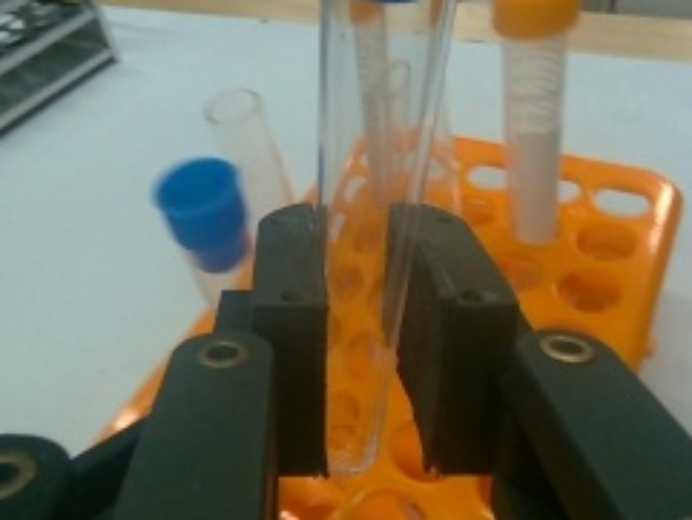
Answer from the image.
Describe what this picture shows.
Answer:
A black gripper is around a clear tube above an orange rack on a white surface, with other tubes, one with a blue cap and one with an orange cap, nearby.
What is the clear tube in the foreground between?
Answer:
two black gripper fingers
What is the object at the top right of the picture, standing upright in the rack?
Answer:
a tube with an orange cap
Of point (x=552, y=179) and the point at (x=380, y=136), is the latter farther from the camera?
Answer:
no
